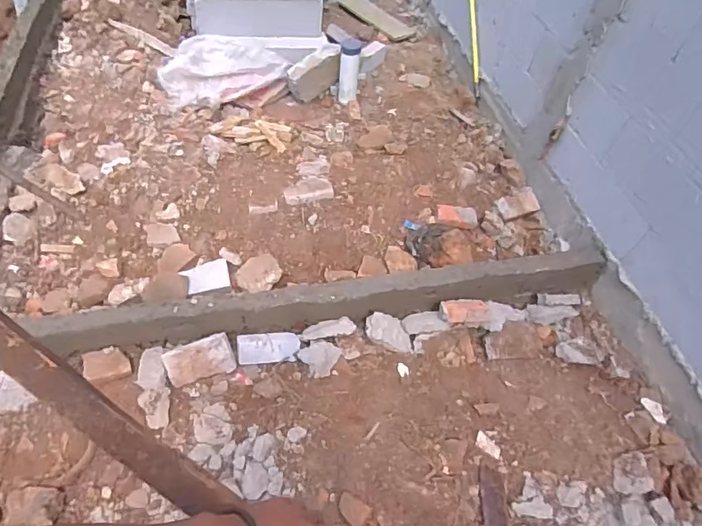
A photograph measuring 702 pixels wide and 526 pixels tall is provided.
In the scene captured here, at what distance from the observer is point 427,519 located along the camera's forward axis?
45.49 inches

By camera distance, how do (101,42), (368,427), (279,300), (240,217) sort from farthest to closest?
(101,42)
(240,217)
(279,300)
(368,427)

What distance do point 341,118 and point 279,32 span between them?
1.637 feet

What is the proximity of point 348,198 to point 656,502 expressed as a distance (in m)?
1.28

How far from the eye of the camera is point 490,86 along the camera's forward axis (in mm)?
2241

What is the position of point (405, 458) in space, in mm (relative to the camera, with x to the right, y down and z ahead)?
(136, 499, 1235)

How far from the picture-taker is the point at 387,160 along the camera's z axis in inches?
76.08

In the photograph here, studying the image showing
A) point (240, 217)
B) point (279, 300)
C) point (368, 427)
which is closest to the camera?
point (368, 427)

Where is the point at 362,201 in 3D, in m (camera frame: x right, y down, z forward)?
(0.039, -0.233, 1.835)

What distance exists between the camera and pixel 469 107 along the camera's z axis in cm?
223.2

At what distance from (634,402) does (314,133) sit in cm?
151.0

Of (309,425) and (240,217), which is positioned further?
(240,217)

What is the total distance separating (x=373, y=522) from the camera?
114.2cm

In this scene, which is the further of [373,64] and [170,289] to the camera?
[373,64]

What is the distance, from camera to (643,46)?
4.708ft

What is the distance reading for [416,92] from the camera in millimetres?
2200

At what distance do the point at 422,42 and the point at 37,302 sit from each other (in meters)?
2.11

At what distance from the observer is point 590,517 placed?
124.2cm

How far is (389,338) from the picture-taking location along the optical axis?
5.162 ft

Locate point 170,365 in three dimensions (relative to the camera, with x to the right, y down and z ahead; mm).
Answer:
(-535, 305, 1389)

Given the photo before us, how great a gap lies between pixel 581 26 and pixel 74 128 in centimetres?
197.5

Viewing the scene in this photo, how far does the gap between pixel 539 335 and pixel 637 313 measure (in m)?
0.30

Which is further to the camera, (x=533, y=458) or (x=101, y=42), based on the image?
(x=101, y=42)
